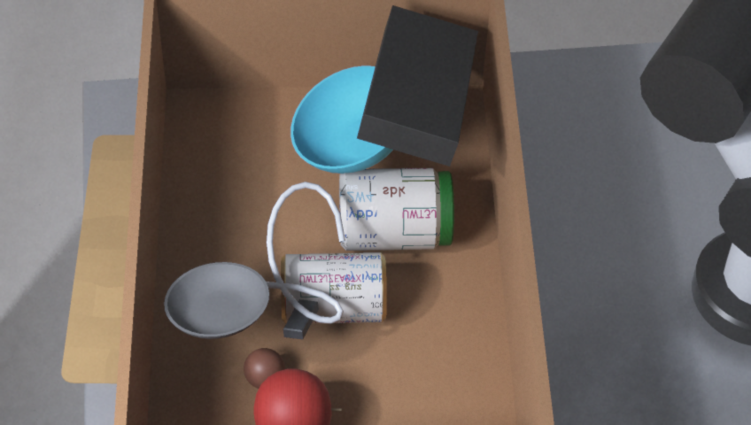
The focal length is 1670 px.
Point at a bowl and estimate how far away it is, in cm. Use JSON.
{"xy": [336, 124], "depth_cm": 186.7}
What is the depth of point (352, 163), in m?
1.829
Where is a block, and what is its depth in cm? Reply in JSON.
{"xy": [300, 320], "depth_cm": 170.4}
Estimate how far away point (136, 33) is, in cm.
306.4
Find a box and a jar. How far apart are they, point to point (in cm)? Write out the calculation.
Box: pixel (419, 86), depth ≈ 175.8 cm
Jar: pixel (397, 209), depth ≈ 179.0 cm
Gap in the image plane ≈ 13.1 cm
Depth gap = 179.0 - 175.8 = 3.2 cm
Total distance = √(gap in the image plane² + depth gap²) = √(13.1² + 3.2²) = 13.5 cm
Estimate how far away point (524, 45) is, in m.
3.064
